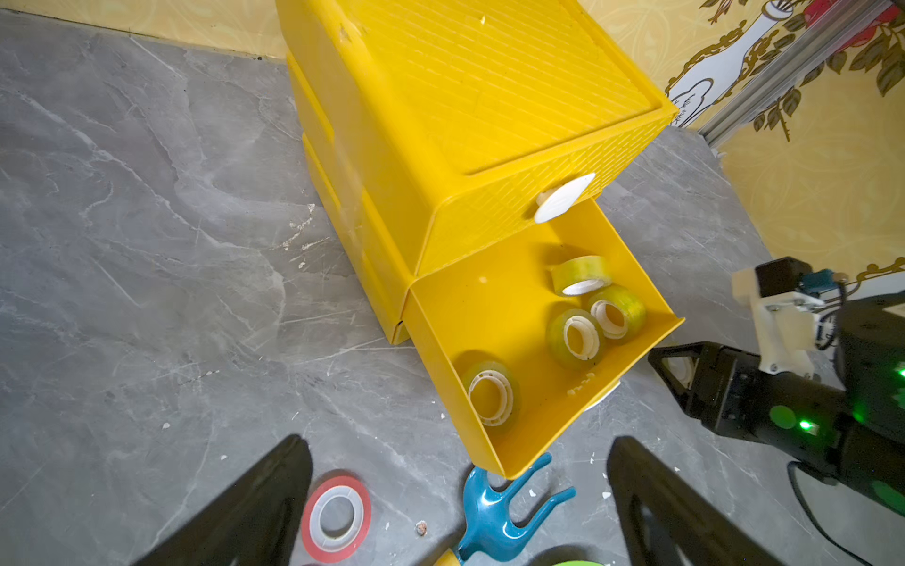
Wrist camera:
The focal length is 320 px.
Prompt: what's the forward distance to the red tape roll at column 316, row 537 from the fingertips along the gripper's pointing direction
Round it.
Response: 7 centimeters

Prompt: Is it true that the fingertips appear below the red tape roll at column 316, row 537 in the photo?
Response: No

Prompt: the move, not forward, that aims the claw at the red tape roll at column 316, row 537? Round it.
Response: Left: 11 centimeters / down: 19 centimeters

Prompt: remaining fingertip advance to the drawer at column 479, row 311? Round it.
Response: 17 centimeters

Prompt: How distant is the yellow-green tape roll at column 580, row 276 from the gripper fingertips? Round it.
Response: 21 centimeters

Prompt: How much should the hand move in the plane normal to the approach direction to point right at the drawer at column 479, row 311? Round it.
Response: Right: 2 centimeters / down: 6 centimeters

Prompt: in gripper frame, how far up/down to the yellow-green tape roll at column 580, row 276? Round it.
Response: Down: 4 centimeters

